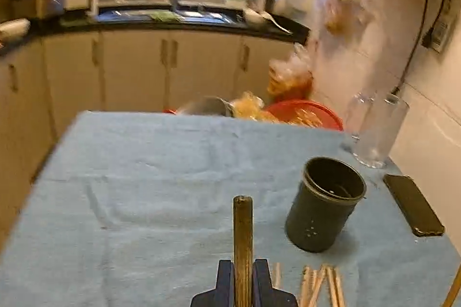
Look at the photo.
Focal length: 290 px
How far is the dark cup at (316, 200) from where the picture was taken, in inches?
13

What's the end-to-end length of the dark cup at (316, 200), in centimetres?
12

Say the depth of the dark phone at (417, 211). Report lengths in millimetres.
474

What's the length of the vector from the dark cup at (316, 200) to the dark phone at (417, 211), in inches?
11

